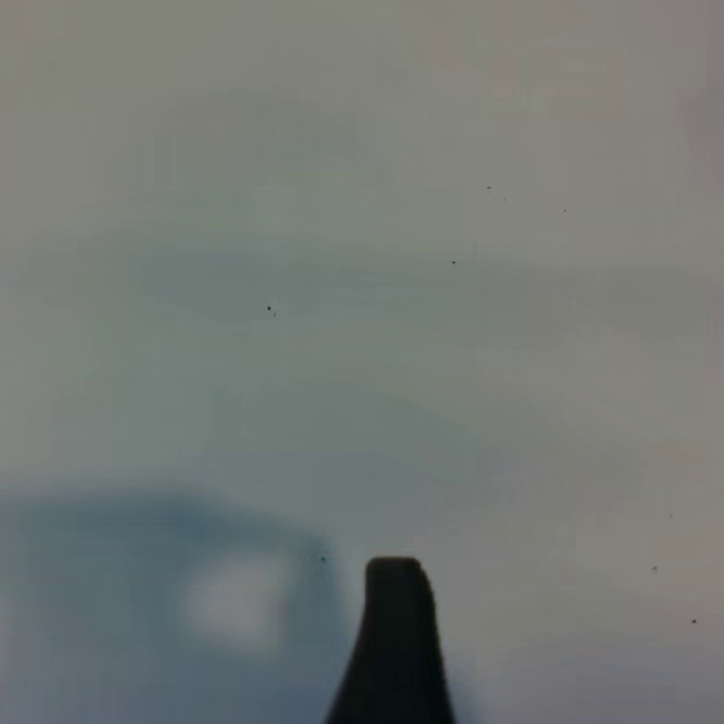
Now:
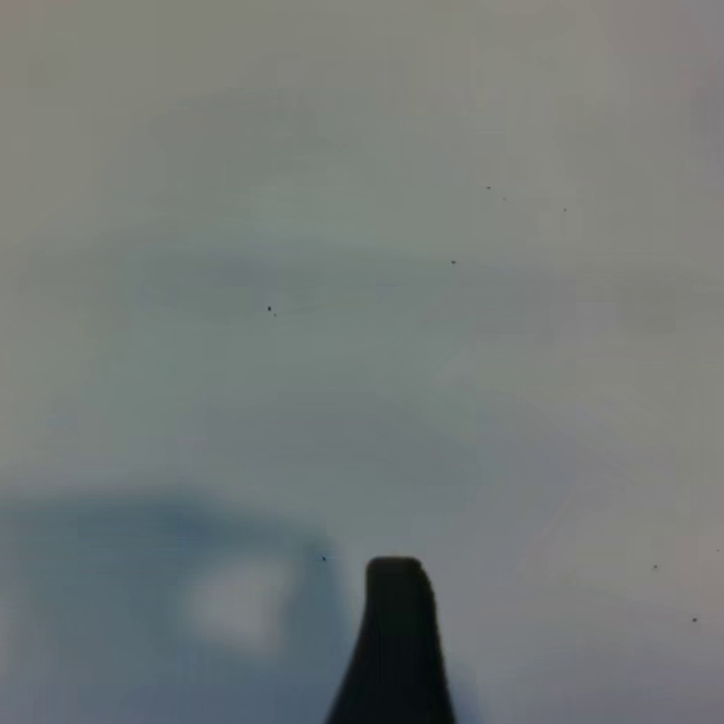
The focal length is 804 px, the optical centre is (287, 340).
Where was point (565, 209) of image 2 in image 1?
[567, 210]
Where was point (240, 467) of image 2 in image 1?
[240, 467]
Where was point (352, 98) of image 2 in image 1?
[354, 99]
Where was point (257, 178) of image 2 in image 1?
[259, 178]
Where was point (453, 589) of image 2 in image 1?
[453, 589]
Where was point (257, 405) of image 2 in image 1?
[258, 405]
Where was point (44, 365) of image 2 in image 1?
[45, 363]
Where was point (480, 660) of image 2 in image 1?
[479, 661]
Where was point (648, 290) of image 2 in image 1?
[650, 291]
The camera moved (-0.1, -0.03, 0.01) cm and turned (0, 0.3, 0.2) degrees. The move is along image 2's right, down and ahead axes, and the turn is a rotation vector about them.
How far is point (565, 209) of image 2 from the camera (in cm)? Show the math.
Match in image 1: (567, 210)
Lens distortion: small
With the camera's turn undone = (567, 210) rotated by (0, -0.3, -0.2) degrees = (562, 209)
Shift in x = 562 - 565 = -3 px, too small to triangulate
Depth ≈ 32.4 cm
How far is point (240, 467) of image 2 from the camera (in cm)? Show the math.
Match in image 1: (240, 467)
Lens distortion: small
With the camera's turn undone = (240, 467) rotated by (0, -0.3, -0.2) degrees = (236, 467)
Shift in x = 236 - 240 = -4 px, too small to triangulate
Depth ≈ 28.6 cm
